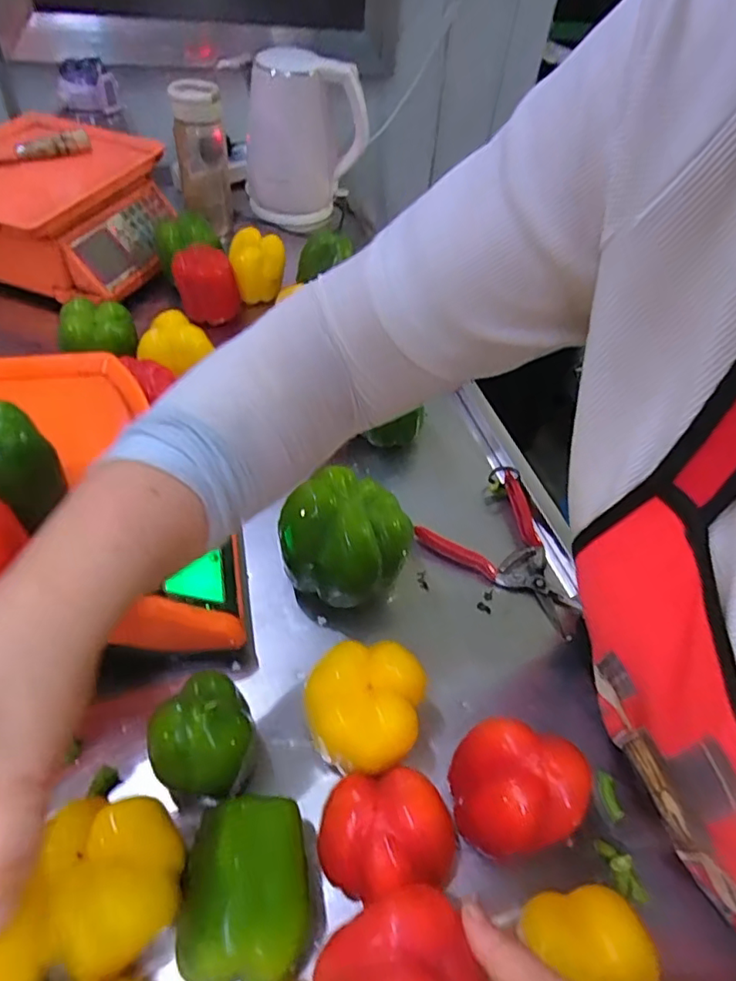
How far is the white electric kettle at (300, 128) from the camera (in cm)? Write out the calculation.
Endpoints: (312, 51), (301, 232)
True size ~ 29.8 cm
Size in the image = sqrt((312 - 301)**2 + (232 - 51)**2) = 181 px
Focal length ~ 570 px
Depth = focal length * true size / size in the image = 570 * 29.8 / 181 = 93.8 cm
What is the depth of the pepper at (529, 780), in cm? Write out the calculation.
Endpoints: (449, 786), (592, 786)
True size ~ 9.6 cm
Size in the image = 592 - 449 = 143 px
Depth = focal length * true size / size in the image = 570 * 9.6 / 143 = 38.3 cm
